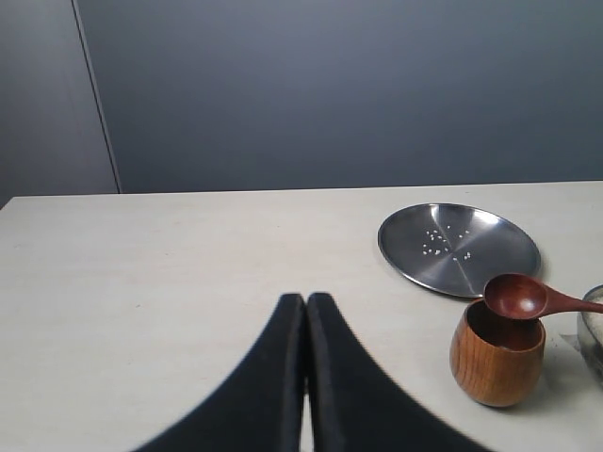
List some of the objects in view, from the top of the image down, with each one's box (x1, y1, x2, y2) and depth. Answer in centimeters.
dark metal plate: [378, 203, 541, 298]; 62.2 cm
red ladle: [483, 274, 603, 320]; 42.2 cm
glass bowl: [578, 285, 603, 386]; 46.1 cm
brown wooden cup: [449, 299, 546, 407]; 38.1 cm

